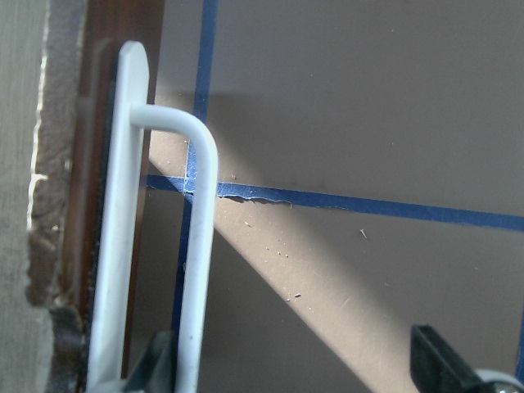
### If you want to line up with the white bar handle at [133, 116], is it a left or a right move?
left

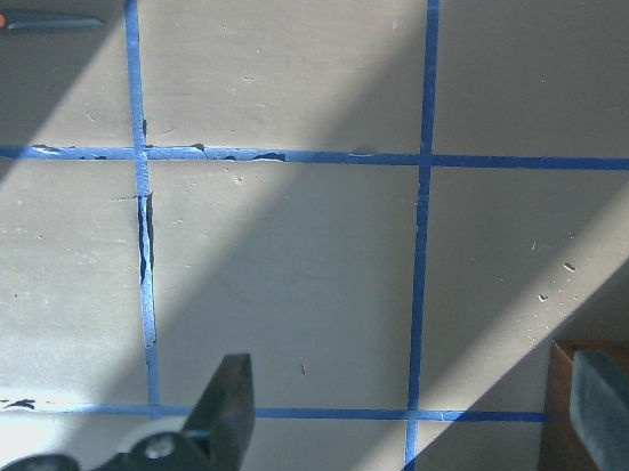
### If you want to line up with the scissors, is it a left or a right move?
left

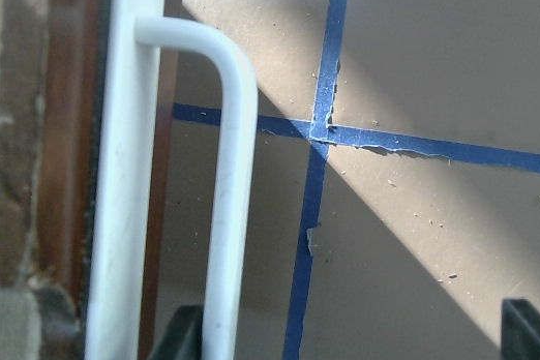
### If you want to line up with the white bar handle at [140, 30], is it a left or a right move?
left

